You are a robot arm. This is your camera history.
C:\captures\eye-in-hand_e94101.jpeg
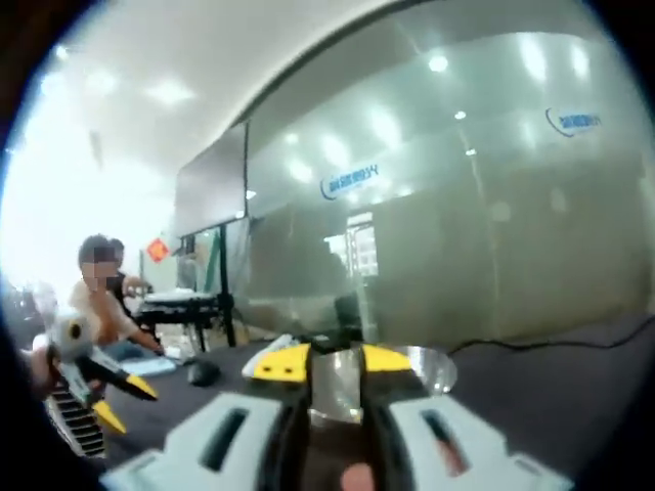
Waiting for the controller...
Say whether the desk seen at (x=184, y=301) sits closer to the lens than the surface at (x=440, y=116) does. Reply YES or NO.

NO.

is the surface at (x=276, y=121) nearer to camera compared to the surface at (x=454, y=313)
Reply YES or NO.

NO.

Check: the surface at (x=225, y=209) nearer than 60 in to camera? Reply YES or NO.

YES.

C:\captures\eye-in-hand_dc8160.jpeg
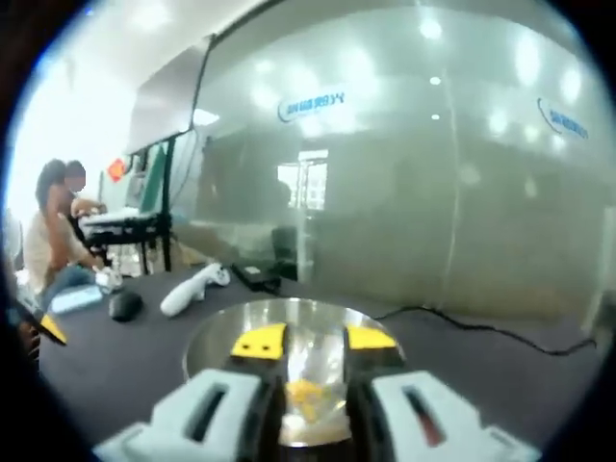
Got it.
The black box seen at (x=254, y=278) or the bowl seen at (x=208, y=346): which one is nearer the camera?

The bowl.

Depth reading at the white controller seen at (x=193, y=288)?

~14.1 in.

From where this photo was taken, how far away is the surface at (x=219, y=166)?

~30.8 in.

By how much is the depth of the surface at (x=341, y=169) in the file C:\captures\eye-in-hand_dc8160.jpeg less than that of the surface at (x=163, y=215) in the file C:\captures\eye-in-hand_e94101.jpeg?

97.5 in.

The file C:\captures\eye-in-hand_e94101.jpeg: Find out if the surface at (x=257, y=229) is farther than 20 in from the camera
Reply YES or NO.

YES.

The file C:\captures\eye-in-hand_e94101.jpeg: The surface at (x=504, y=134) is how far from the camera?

~14.5 in.

